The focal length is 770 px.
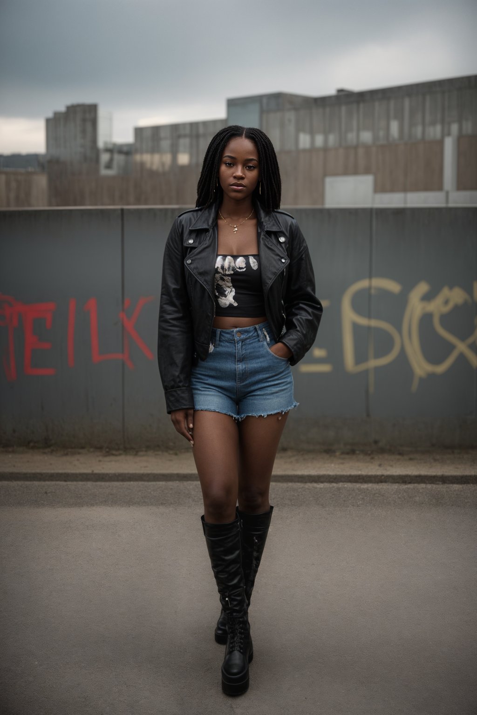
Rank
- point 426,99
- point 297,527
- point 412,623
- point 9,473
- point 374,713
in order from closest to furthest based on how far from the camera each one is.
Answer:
point 374,713 < point 412,623 < point 297,527 < point 9,473 < point 426,99

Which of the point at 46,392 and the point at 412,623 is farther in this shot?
the point at 46,392

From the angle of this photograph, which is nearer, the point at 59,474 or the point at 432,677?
the point at 432,677

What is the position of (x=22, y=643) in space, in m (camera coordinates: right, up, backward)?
(-0.92, -1.22, -3.28)

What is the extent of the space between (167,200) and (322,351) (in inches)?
1312

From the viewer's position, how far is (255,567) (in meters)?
3.29

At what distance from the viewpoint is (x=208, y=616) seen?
359 centimetres

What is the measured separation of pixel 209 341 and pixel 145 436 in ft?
13.4

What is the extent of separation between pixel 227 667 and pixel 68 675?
2.07 ft

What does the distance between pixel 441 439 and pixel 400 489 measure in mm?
1227

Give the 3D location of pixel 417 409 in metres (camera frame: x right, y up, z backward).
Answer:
(1.62, -0.47, -6.93)

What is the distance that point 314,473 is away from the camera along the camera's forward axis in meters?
6.16

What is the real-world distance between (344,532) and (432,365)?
2.54 meters

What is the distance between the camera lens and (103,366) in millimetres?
7023

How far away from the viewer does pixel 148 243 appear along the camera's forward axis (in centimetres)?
693

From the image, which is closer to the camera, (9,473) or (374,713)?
(374,713)

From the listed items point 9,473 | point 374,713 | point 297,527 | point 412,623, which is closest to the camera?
point 374,713

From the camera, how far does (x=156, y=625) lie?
11.4ft

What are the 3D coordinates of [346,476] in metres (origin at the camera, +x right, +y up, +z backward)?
(0.86, -0.95, -6.12)

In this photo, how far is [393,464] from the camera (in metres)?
6.51

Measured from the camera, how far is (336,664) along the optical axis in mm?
3109

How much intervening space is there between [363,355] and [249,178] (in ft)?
13.0

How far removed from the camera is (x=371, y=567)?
4.19 m
